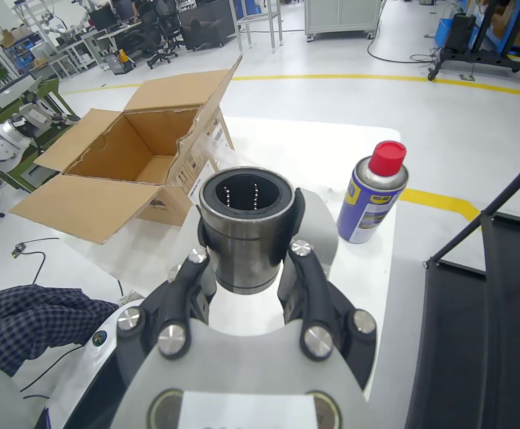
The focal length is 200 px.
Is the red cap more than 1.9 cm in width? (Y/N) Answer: Y.
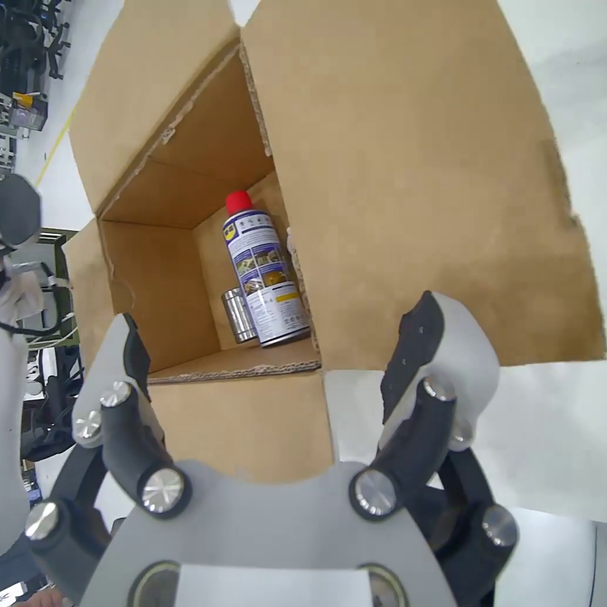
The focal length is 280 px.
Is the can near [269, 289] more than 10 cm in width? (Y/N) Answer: N.
